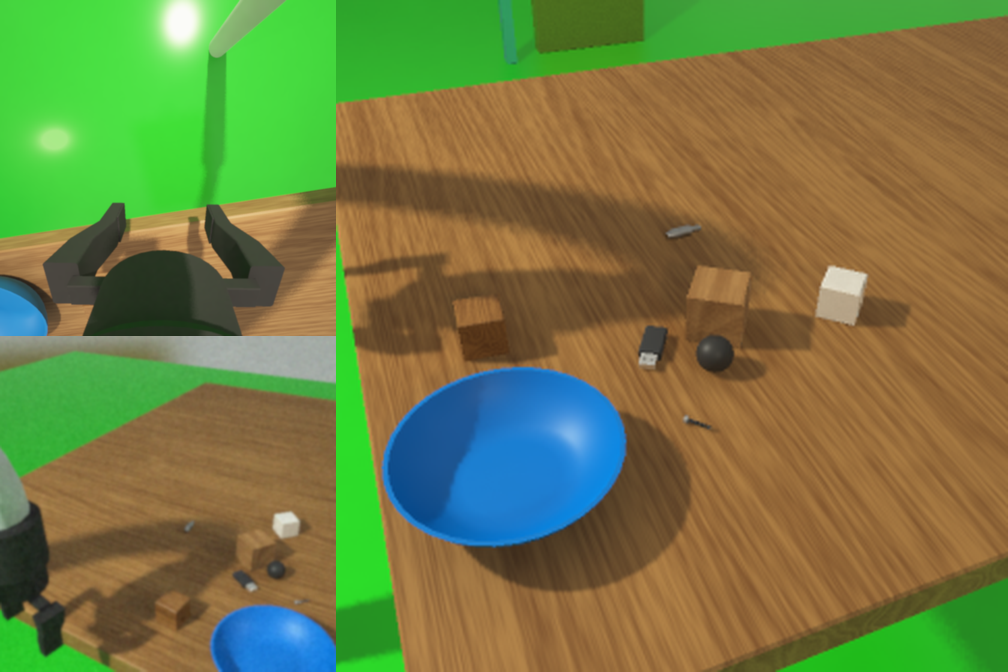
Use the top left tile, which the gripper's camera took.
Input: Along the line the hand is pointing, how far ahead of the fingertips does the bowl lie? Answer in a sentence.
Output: Projected onto the approach axis, the distance from the fingertips to the bowl comes to 42 mm.
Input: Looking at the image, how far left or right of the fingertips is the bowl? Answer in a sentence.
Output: To be in line with the bowl, the fingertips should slide 215 mm to the left.
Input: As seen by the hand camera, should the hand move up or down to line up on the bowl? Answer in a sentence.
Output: In image space, the end effector points at the bowl after moving down.
